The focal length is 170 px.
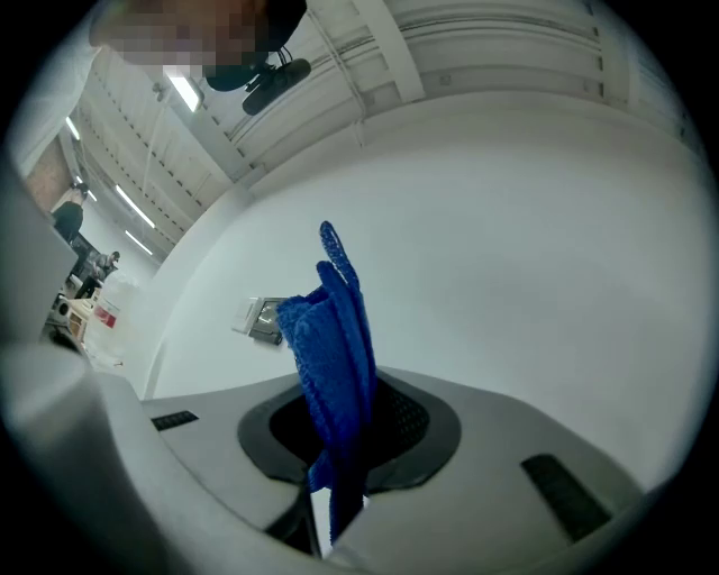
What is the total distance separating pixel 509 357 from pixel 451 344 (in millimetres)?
56

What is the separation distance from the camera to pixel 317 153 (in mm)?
1055

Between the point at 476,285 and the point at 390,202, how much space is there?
0.267 m

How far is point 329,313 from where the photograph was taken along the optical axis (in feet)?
0.244

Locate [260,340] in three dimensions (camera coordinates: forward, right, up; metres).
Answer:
(0.277, -0.183, -0.104)

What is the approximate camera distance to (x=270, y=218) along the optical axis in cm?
70.4

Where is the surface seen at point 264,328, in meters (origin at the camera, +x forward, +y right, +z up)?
(0.280, -0.173, -0.081)

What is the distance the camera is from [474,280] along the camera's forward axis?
0.561ft

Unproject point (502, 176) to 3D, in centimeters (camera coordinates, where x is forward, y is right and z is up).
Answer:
(24.5, 28.6, 21.5)

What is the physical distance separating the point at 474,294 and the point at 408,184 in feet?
1.076

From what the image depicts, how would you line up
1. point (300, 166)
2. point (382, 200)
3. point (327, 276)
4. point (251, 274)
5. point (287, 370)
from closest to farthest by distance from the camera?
point (327, 276) → point (287, 370) → point (382, 200) → point (251, 274) → point (300, 166)

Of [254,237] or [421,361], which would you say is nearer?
[421,361]

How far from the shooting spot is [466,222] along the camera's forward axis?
223 mm

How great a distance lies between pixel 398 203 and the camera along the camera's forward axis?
0.335 meters

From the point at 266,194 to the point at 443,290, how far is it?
1508 mm

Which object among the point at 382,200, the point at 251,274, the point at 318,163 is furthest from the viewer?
the point at 318,163

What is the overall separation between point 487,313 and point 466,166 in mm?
375

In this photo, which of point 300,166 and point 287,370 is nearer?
point 287,370

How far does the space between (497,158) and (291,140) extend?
72.13 inches

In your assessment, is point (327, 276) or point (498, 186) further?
point (498, 186)

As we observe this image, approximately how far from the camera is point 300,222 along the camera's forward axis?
50.4cm

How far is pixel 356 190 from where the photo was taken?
0.475 meters

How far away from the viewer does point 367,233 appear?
0.318 m
